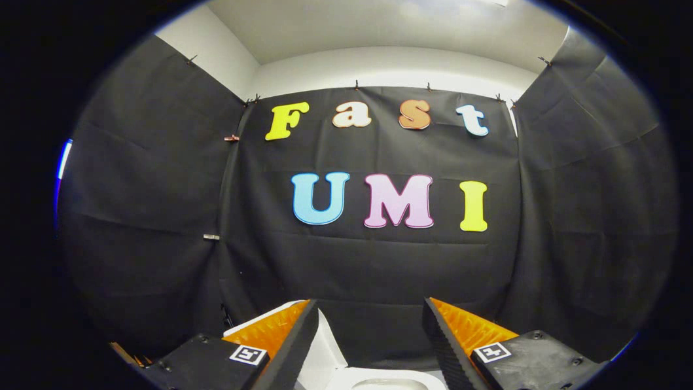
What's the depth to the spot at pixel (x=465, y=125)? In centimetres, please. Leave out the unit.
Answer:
139.6
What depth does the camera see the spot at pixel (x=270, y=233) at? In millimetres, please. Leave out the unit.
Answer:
1139
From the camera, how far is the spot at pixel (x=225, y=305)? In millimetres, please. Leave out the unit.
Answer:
1048
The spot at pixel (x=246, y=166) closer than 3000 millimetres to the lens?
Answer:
yep
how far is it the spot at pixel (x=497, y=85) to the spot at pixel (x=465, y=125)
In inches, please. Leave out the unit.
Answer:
42.2
